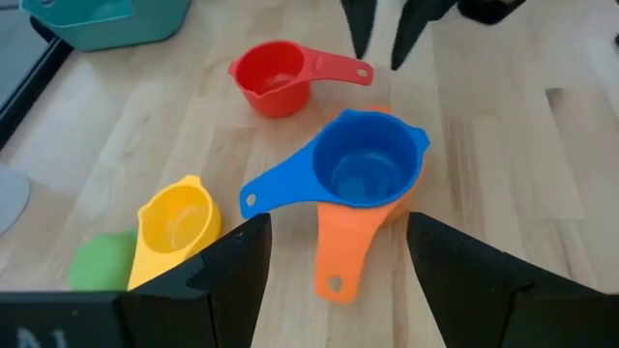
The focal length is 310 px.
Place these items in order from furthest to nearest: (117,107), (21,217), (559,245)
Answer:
(117,107), (21,217), (559,245)

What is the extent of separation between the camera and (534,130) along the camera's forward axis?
0.273 m

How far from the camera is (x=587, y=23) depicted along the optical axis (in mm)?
322

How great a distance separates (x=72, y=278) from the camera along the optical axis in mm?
255

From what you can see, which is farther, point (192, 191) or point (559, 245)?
point (192, 191)

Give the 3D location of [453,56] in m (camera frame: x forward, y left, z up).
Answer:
(0.334, -0.152, 0.130)

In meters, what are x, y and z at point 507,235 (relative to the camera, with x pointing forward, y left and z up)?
(0.234, -0.147, -0.044)

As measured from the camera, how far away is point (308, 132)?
320mm

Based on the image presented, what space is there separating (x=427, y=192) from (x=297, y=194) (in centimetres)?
11.5

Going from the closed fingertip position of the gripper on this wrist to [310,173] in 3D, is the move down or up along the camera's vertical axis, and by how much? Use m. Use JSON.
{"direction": "up", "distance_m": 0.022}

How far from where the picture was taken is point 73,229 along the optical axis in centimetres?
31.6

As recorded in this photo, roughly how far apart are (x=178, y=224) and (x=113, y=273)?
0.062m

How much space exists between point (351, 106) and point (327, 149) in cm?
9.6

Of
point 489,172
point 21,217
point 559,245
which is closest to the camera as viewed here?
point 559,245

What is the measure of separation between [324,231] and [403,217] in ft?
0.256

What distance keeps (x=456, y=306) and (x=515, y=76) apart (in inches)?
12.26

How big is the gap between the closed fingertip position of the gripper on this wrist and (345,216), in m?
0.103

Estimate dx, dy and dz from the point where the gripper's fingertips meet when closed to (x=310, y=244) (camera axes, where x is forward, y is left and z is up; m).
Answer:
(0.151, 0.011, -0.037)

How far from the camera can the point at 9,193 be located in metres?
0.330

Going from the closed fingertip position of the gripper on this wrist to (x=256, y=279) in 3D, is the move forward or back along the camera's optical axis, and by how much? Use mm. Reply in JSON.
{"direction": "back", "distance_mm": 23}

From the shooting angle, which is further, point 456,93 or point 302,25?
point 302,25

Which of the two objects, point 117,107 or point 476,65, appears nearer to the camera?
point 476,65

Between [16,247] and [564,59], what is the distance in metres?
0.583

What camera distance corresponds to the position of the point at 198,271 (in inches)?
2.59

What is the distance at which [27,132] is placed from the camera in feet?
1.346

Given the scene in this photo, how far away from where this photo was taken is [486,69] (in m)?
0.317

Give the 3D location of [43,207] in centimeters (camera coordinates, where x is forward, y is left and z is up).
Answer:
(33.9, 29.5, -3.3)
